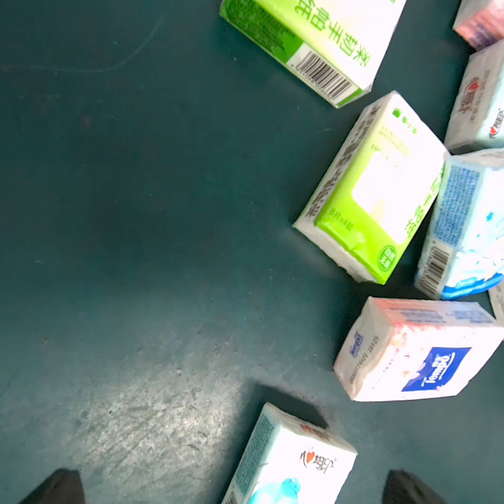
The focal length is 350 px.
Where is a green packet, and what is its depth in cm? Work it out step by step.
Pixel: (371, 200)
Edge pixels: (333, 160), (425, 215)
Size in the image = sqrt((425 - 333)^2 + (215 - 160)^2) = 107 px
Real size: about 5.3 cm
Distance from the camera = focal length * real size / size in the image = 350 * 5.3 / 107 = 17.3 cm
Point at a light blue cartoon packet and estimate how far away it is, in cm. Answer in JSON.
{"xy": [296, 464], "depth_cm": 17.1}
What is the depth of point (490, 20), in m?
0.18
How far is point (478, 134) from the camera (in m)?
0.18
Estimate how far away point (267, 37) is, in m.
0.16
